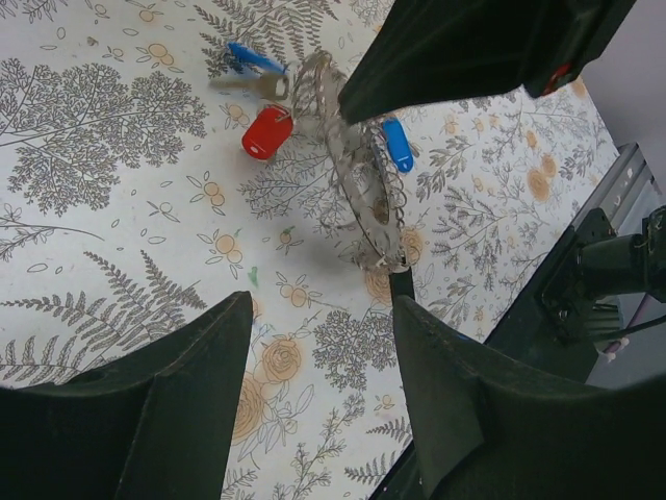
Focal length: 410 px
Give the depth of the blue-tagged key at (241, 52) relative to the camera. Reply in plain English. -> Its depth is about 28.4 cm.
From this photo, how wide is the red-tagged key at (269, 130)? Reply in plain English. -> Roughly 2.2 cm.
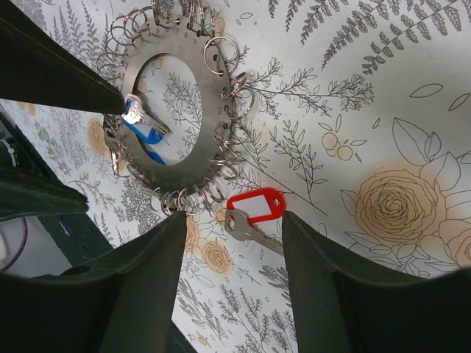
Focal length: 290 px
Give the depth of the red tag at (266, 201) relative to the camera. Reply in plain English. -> Its depth is about 19.1 cm.
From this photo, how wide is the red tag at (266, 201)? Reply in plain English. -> Roughly 2.2 cm.
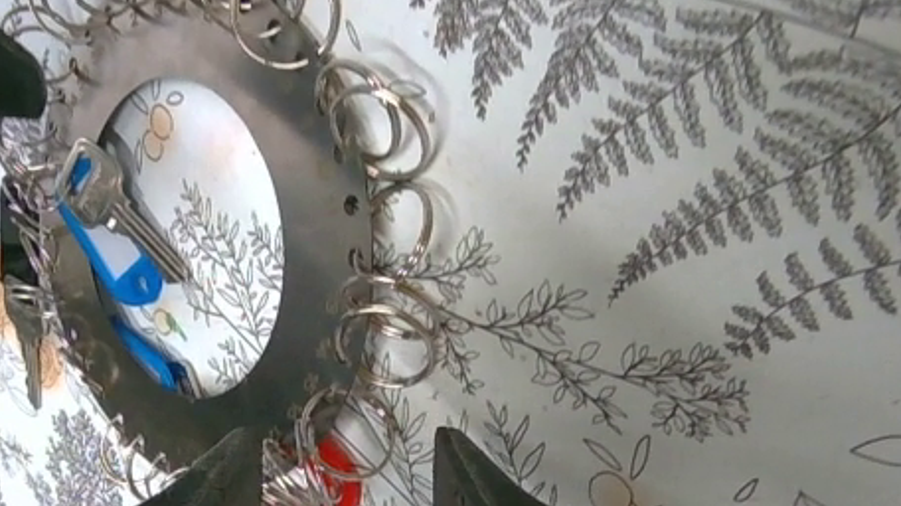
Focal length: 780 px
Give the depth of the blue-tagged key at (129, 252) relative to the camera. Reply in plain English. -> Its depth is about 23.1 cm.
